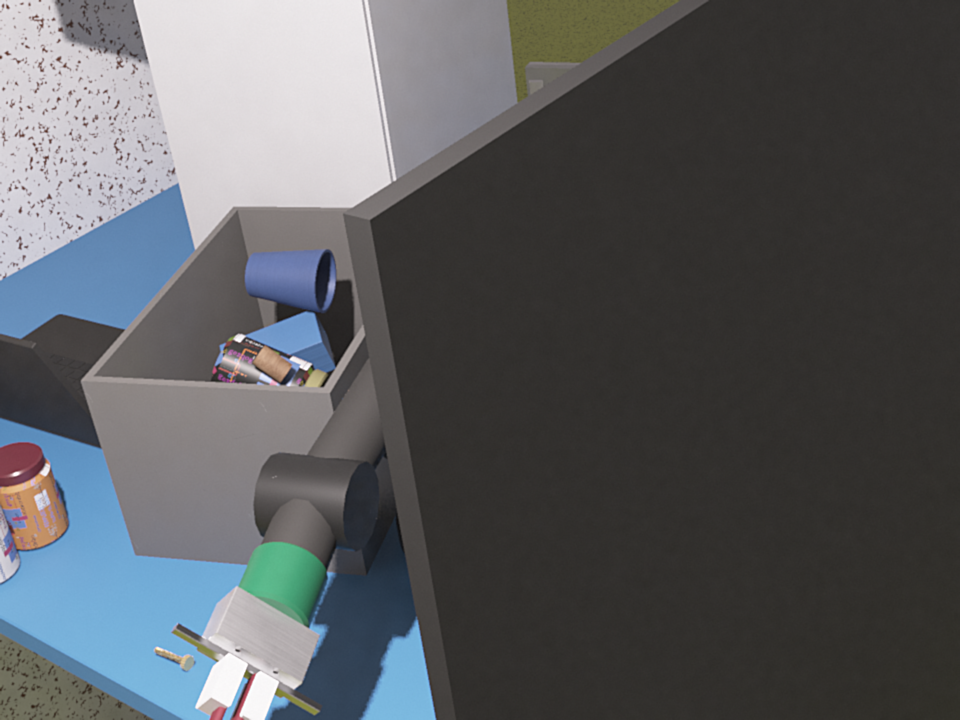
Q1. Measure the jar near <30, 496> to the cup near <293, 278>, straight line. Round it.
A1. Somewhere around 0.4 metres.

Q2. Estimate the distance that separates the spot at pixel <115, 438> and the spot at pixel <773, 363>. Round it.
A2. It comes to 0.6 metres.

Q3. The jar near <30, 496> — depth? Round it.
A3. It's roughly 1.5 metres from the lens.

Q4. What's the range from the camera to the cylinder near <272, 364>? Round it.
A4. Somewhere near 1.5 metres.

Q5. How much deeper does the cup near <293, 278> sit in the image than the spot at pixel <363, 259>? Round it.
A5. 0.7 metres, approximately.

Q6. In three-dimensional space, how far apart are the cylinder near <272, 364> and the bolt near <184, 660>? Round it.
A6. approx 0.3 metres

